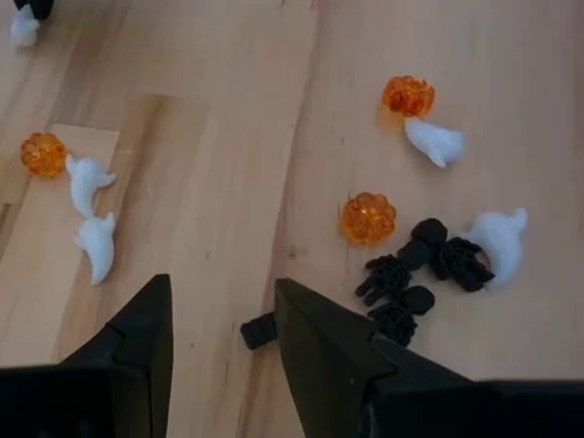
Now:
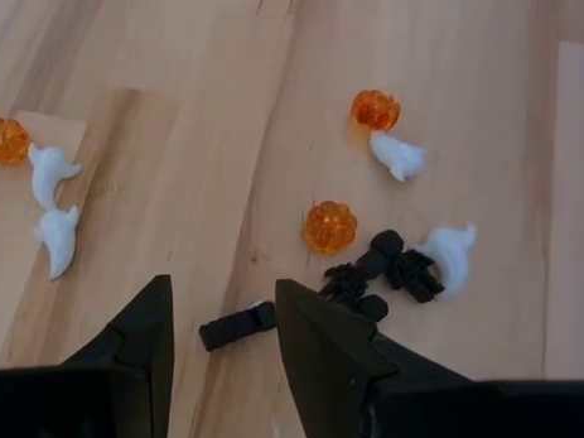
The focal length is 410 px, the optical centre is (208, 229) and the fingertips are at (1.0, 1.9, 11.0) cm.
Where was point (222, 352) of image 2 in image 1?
[265, 350]
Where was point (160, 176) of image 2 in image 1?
[194, 178]
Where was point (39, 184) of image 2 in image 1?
[78, 194]
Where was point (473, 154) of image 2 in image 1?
[518, 134]
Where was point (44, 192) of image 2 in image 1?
[83, 201]
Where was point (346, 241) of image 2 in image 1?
[386, 232]
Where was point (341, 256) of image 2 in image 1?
[381, 248]
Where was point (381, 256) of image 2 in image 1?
[424, 246]
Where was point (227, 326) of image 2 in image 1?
[268, 324]
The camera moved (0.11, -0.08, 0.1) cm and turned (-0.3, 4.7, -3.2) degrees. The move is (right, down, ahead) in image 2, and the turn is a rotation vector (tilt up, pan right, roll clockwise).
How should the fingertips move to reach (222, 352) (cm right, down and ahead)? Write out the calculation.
Same point in image 1: (265, 350)
Lens distortion: small
With the camera's turn undone = (265, 350) rotated by (0.3, -4.7, 3.2) degrees = (224, 349)
Shift in y = 349 - 352 = -3 px, too small to triangulate
Depth by eye ~ 17.9 cm
Right of the camera = (x - centre x) * depth / focal length = (222 - 208) * 17.9 / 410 = 0.6 cm
Down from the camera = (y - centre y) * depth / focal length = (352 - 229) * 17.9 / 410 = 5.4 cm
From the fingertips = (right, down, depth) - fingertips = (0.6, 5.4, 17.9) - (1.0, 1.9, 11.0) = (-0.4, 3.5, 6.9) cm
Between the fingers? no
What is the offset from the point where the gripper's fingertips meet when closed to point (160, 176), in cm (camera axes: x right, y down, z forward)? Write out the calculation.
Same point in image 1: (194, 178)
Lens distortion: small
With the camera's turn undone = (194, 178) rotated by (0.3, -4.7, 3.2) degrees = (163, 174)
Shift in x = 163 - 160 = 3 px, too small to triangulate
Depth by eye ~ 20.5 cm
Right of the camera = (x - centre x) * depth / focal length = (160 - 208) * 20.5 / 410 = -2.4 cm
Down from the camera = (y - centre y) * depth / focal length = (176 - 229) * 20.5 / 410 = -2.6 cm
From the fingertips = (right, down, depth) - fingertips = (-2.4, -2.6, 20.5) - (1.0, 1.9, 11.0) = (-3.4, -4.5, 9.5) cm
Between the fingers? no
